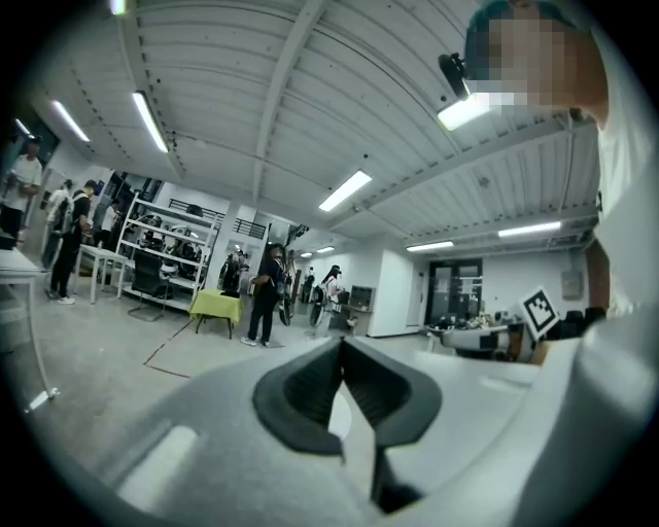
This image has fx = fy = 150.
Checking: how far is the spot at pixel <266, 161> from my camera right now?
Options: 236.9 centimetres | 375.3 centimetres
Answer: 236.9 centimetres
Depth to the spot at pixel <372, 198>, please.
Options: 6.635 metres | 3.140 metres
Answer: 3.140 metres
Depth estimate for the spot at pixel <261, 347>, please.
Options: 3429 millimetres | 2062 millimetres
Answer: 2062 millimetres
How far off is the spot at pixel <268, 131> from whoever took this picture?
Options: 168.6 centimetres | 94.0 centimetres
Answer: 168.6 centimetres
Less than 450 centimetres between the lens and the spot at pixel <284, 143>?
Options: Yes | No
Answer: Yes
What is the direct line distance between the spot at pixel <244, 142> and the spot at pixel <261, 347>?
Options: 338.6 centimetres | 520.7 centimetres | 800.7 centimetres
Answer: 338.6 centimetres
